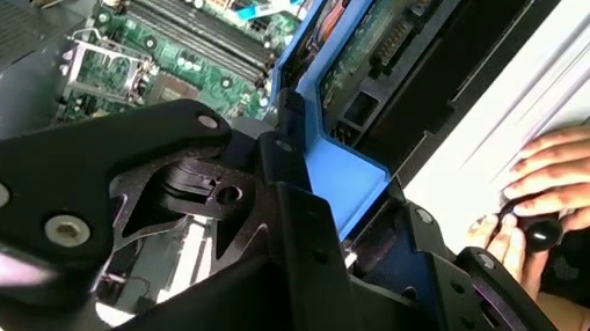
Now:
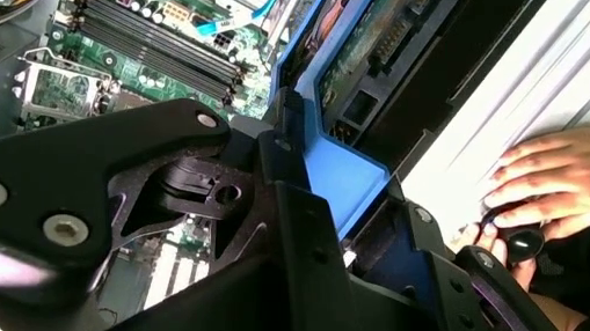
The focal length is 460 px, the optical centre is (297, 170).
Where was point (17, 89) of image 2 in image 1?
[65, 67]
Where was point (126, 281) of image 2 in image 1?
[156, 257]
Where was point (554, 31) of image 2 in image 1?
[578, 26]
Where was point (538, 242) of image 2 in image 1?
[556, 234]
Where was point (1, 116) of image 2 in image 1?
[45, 94]
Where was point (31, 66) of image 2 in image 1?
[79, 45]
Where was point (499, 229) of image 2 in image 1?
[518, 218]
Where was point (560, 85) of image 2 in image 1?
[582, 79]
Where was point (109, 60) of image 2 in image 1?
[150, 43]
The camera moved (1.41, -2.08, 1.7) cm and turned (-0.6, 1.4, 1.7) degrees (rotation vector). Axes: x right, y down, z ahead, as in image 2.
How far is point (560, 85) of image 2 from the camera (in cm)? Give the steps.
Match in image 1: (582, 79)
Lens distortion: small
With the camera's turn undone = (582, 79) rotated by (0.6, -1.4, -1.7) degrees = (564, 67)
Parallax in y = 67 - 85 = -18 px
Pixels from centre = 67 - 170 = -103 px
Depth = (focal length * move down - pixels from centre * move ahead) / parallax = (460 * (-2.08) - (-103) * 1.7) / (-18) = (-956.8 - (-175.1)) / (-18) = -781.7 / (-18) = 43.4 cm
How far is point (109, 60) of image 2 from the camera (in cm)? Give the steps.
Match in image 1: (150, 43)
Lens distortion: small
With the camera's turn undone = (150, 43) rotated by (0.6, -1.4, -1.7) degrees = (133, 41)
Parallax in x = 133 - 109 = 24 px
Pixels from centre = 133 - 297 = -164 px
Depth = (focal length * move right - pixels from centre * move ahead) / parallax = (460 * 1.41 - (-164) * 1.7) / 24 = (648.6 - (-278.8)) / 24 = 927.4 / 24 = 38.6 cm
